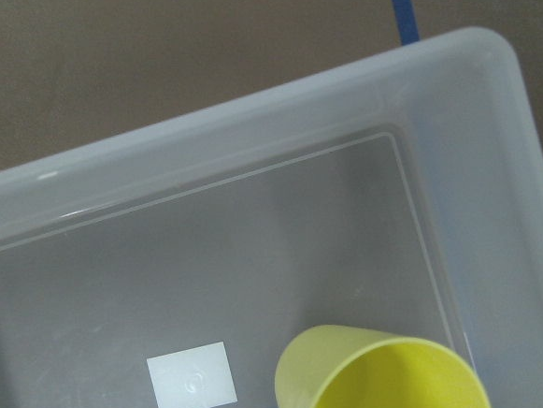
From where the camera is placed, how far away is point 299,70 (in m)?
0.243

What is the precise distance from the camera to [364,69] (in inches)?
5.55

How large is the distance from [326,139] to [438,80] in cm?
8.0

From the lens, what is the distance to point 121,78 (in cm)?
24.5

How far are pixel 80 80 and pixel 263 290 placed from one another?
15.6cm

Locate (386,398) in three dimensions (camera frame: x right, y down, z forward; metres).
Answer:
(0.059, 0.099, 0.220)

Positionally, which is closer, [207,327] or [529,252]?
[529,252]

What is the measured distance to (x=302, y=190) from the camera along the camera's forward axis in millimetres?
242

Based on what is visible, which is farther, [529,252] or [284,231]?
[284,231]

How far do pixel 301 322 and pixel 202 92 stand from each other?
14.0 cm

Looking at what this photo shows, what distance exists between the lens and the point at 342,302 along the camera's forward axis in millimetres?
240

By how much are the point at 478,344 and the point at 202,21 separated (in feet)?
0.760

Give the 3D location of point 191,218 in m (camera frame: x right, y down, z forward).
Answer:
(-0.045, 0.008, 0.243)

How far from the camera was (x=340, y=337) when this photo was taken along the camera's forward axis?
202mm

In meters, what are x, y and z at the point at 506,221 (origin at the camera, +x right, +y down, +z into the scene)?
(0.089, 0.007, 0.166)

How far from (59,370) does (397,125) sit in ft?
0.770

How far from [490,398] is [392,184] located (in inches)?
5.06

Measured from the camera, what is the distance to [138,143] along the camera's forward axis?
0.144 meters

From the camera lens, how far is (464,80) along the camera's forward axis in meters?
0.159

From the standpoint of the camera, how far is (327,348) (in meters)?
0.195

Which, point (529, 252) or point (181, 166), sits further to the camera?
point (181, 166)
